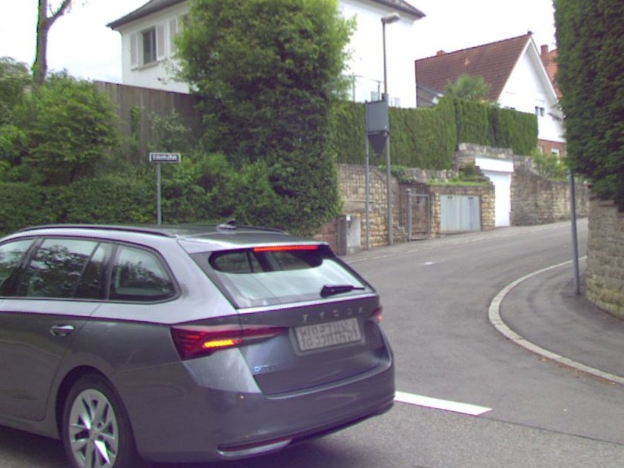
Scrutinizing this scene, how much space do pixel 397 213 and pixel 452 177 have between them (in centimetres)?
378

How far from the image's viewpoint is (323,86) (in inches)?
745

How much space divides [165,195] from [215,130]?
2798mm

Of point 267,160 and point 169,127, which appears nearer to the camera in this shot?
point 169,127

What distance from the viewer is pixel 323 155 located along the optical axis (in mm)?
19353

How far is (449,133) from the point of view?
27.1 meters

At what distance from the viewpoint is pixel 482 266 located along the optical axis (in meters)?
15.6

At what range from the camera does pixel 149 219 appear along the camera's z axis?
57.5 ft

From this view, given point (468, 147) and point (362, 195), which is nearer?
point (362, 195)

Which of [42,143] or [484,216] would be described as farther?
[484,216]

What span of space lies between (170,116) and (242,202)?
368 centimetres

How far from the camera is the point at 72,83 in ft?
59.5

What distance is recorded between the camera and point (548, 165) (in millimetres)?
30751

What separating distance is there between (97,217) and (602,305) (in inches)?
450

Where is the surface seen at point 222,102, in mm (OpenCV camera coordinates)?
(-2526, -3651, 21277)

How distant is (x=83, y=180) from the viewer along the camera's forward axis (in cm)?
1712

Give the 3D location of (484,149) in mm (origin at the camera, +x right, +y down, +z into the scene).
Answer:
(6917, -3302, 29490)

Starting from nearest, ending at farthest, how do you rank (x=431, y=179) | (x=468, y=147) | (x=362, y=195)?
(x=362, y=195) → (x=431, y=179) → (x=468, y=147)

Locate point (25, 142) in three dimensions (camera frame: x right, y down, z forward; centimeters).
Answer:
(-651, -204, 1740)

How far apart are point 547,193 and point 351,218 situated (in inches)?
537

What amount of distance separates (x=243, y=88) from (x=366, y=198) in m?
4.46

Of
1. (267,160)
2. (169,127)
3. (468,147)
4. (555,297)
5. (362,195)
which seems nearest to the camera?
(555,297)

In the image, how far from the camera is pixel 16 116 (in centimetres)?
1754
